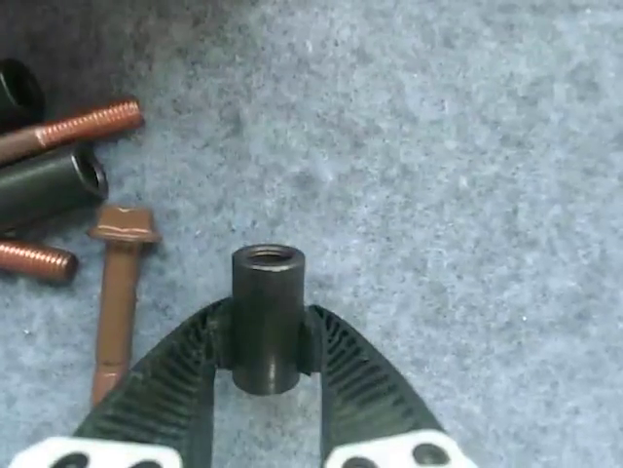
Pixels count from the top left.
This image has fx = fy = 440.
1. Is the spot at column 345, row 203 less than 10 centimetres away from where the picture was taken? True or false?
false
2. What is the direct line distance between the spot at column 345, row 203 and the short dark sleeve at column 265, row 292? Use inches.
approximately 1.8 inches
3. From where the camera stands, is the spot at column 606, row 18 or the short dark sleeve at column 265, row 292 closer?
the short dark sleeve at column 265, row 292
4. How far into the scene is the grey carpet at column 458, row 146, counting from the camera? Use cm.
approximately 13.8 centimetres
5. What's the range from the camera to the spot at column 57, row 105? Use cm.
approximately 14.0 centimetres
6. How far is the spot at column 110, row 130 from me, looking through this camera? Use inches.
approximately 5.3 inches
